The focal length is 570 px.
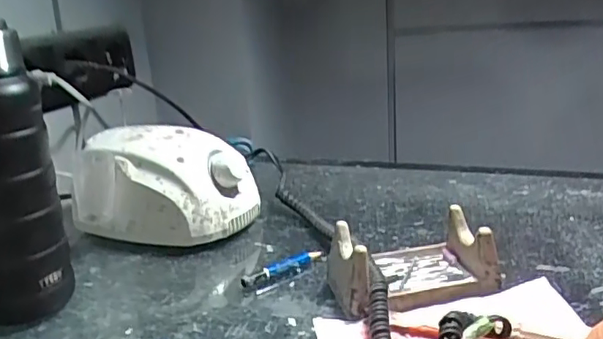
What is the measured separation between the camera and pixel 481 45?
2.784 feet

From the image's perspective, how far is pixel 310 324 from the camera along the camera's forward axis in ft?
1.113

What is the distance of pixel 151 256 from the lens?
444mm

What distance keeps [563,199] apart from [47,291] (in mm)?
427

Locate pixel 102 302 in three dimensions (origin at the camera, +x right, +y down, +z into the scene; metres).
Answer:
(-0.132, 0.089, 0.381)

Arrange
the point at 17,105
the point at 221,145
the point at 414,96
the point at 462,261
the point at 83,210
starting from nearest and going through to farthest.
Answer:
the point at 17,105
the point at 462,261
the point at 83,210
the point at 221,145
the point at 414,96

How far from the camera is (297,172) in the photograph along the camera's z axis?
0.639m

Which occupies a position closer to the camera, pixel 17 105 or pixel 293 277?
pixel 17 105

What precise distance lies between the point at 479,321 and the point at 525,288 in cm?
7.4

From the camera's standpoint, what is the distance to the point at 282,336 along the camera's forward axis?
331mm

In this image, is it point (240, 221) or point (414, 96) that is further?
point (414, 96)

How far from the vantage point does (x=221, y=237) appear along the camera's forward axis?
0.455 meters

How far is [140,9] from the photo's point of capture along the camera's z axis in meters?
0.760

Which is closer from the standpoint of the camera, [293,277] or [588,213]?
[293,277]

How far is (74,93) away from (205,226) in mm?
245

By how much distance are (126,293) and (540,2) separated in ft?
1.891

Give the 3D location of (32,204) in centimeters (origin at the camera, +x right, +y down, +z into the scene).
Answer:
(-16.5, 2.1, 35.1)

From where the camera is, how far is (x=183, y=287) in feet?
1.299

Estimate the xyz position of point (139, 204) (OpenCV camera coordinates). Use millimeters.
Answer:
(-127, 28, 447)

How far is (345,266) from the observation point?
35.2 cm

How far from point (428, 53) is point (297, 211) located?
0.446m

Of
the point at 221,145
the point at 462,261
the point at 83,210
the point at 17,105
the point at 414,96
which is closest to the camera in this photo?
the point at 17,105

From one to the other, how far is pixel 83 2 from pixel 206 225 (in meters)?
0.468
